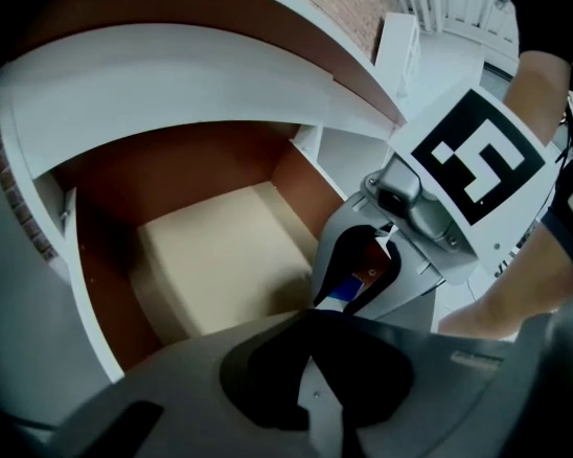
Looking at this photo, what's the depth of pixel (299, 262), in centimeters?
Answer: 25.3 centimetres
Next, the distance between pixel (165, 305) and pixel (288, 117). Report lengths in centimeters.
Answer: 26.7 centimetres
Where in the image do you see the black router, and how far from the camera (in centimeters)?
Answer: Not in the image
Now find how far the drawer located at (218, 251) is from pixel (315, 268). Report lengths in centimeters.
Answer: 14.0 centimetres
